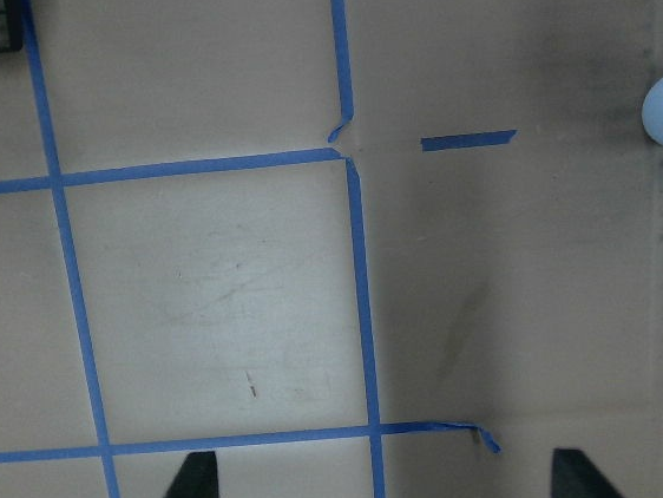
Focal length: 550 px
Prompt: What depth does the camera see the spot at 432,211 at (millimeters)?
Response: 440

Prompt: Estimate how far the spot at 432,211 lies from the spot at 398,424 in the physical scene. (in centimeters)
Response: 18.8

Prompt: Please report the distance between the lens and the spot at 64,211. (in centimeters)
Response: 45.6

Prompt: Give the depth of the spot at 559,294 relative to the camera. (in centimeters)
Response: 44.6

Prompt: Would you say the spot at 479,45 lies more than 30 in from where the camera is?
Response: no

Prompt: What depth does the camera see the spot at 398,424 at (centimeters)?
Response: 47.4

